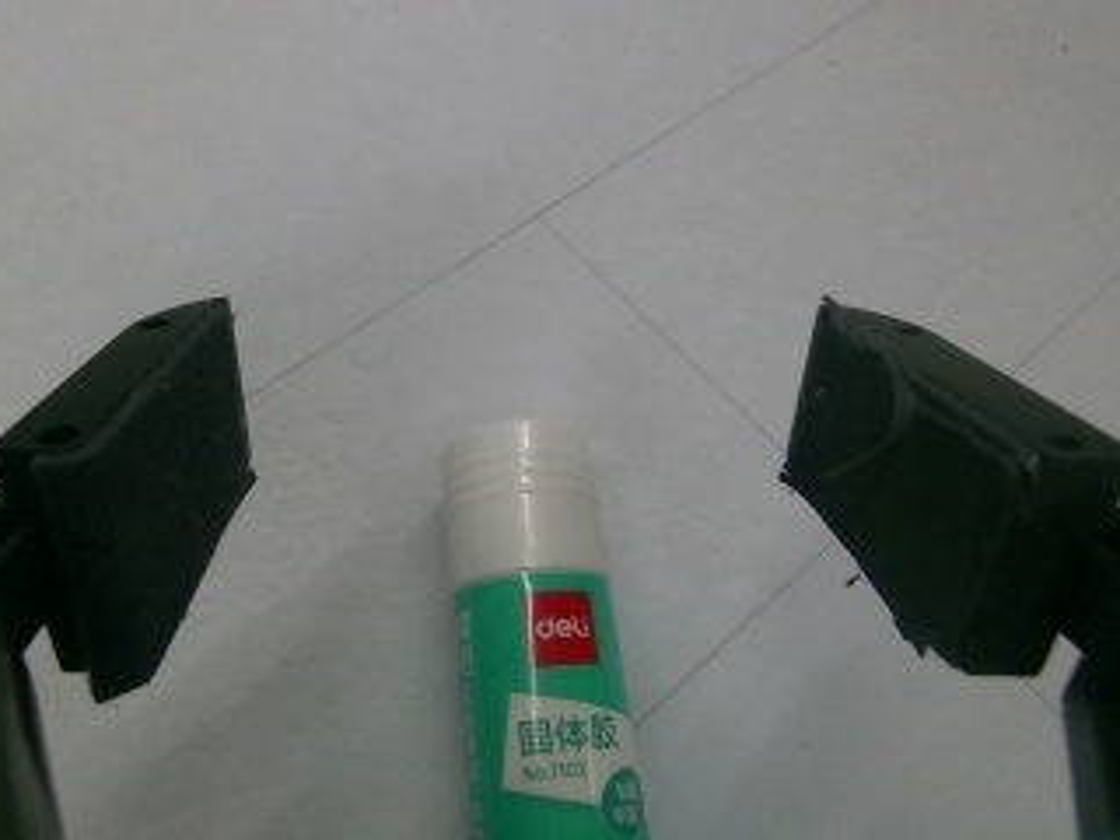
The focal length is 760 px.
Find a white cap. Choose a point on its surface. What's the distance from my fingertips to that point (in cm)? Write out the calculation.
Where the fingertips would meet: pixel (503, 387), depth ≈ 10.8 cm
White cap: pixel (523, 526), depth ≈ 11.3 cm
Forward = object depth - fingertip depth = 11.3 - 10.8 = 0.5 cm
Right of the fingertips ≈ 0.3 cm
Down from the fingertips ≈ 2.0 cm
Distance = sqrt(forward^2 + right^2 + down^2) = sqrt(0.5^2 + 0.3^2 + 2.0^2) = 2.1 cm
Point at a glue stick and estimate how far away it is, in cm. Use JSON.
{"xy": [554, 775], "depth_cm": 9.9}
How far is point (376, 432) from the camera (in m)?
0.147
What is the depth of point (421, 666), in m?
0.128
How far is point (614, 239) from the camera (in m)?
0.168
